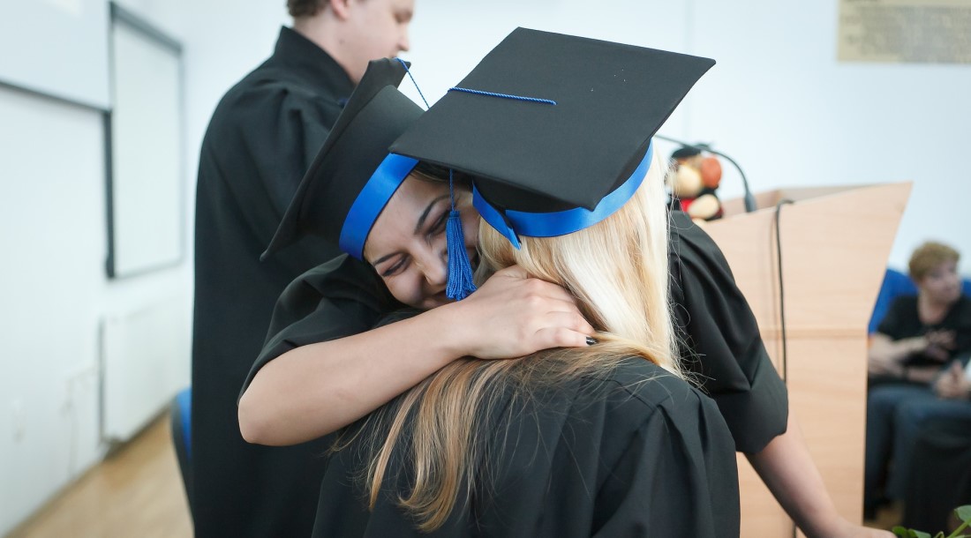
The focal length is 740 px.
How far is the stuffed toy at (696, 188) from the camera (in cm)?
173.1
